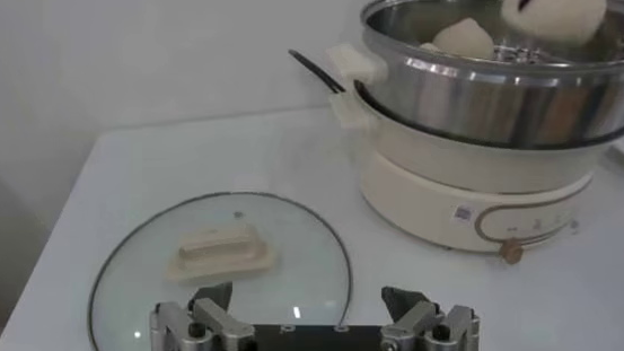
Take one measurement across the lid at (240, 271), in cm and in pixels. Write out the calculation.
Actual size ≈ 27.7 cm
Endpoints: (89, 338), (333, 231)
Size in the image = √((333 - 89)² + (338 - 231)²) = 266 px
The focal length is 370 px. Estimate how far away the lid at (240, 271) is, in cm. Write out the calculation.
Depth = focal length · actual size / size in the image = 370 · 27.7 / 266 = 38.5 cm
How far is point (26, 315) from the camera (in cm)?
37.1
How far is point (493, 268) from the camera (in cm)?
40.8
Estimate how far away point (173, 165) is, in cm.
57.0
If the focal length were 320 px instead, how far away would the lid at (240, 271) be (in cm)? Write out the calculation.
Depth = focal length · actual size / size in the image = 320 · 27.7 / 266 = 33.3 cm
